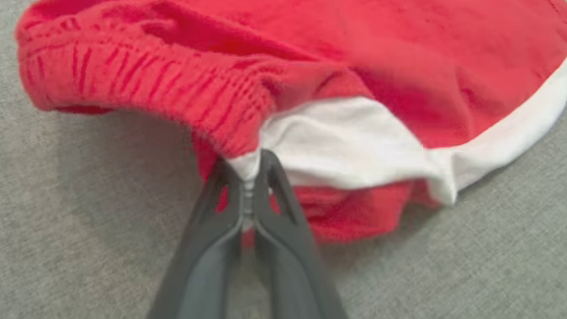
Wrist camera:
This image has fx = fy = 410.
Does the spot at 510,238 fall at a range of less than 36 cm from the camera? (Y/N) Y
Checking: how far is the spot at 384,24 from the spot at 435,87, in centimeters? 4 cm
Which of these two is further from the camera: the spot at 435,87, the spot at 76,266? the spot at 435,87
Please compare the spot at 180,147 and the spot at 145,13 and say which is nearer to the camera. the spot at 145,13
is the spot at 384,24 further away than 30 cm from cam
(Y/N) N
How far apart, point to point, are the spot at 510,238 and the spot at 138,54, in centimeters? 16 cm
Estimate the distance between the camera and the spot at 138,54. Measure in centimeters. 9 cm
